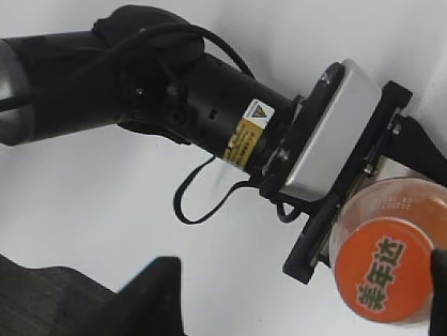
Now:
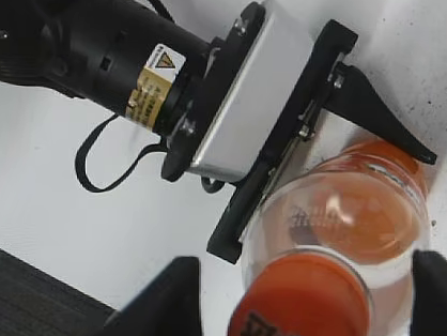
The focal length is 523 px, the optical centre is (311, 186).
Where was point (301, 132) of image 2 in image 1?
[365, 169]
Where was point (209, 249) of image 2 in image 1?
[284, 270]
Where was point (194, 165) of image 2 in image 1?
[288, 183]
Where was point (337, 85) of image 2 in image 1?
[395, 132]
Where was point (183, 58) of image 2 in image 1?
[272, 110]
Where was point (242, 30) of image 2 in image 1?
[327, 82]
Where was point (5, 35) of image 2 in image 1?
[141, 92]
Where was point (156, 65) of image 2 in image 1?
[252, 115]
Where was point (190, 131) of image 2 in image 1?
[285, 157]
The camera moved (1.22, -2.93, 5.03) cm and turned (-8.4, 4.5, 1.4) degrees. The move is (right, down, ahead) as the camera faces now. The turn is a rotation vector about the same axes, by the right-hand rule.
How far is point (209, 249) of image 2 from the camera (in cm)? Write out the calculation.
Same point in image 1: (284, 270)
Lens distortion: small
Corrected for the turn = (284, 270) rotated by (8.4, -4.5, -1.4) degrees = (244, 194)
Parallax in y = 194 - 249 = -55 px
Pixels from centre = 194 - 186 = 8 px
Depth = (focal length · move down - pixels from centre · move ahead) / parallax = (523 · (-2.93) - 8 · 5.03) / (-55) = (-1532.39 - 40.24) / (-55) = -1572.63 / (-55) = 28.6 cm
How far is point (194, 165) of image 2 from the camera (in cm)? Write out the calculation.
Same point in image 1: (288, 183)
Lens distortion: small
Corrected for the turn = (288, 183) rotated by (8.4, -4.5, -1.4) degrees = (245, 106)
Parallax in y = 106 - 165 = -59 px
Pixels from centre = 106 - 186 = -80 px
Depth = (focal length · move down - pixels from centre · move ahead) / parallax = (523 · (-2.93) - (-80) · 5.03) / (-59) = (-1532.39 - (-402.4)) / (-59) = -1129.99 / (-59) = 19.2 cm
